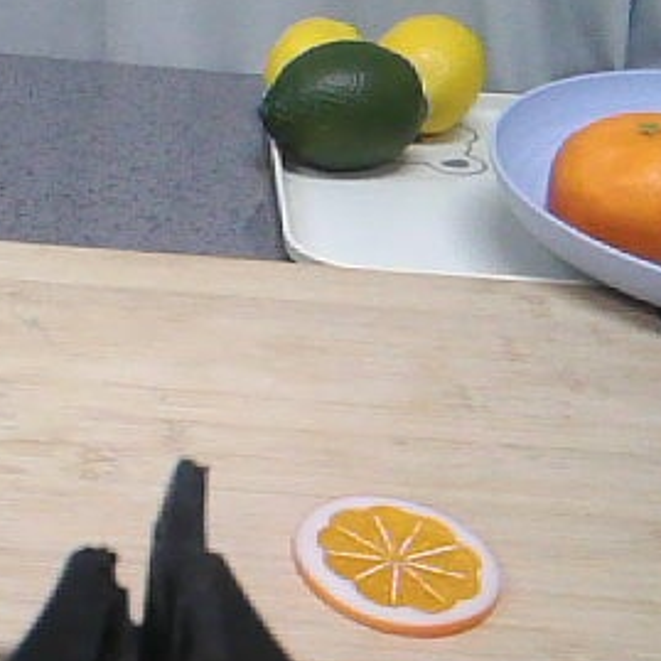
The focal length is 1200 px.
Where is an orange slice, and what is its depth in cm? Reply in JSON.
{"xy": [389, 563], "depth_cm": 34.1}
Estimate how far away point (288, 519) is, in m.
0.363
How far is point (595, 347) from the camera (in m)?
0.471
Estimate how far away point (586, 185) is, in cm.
52.8
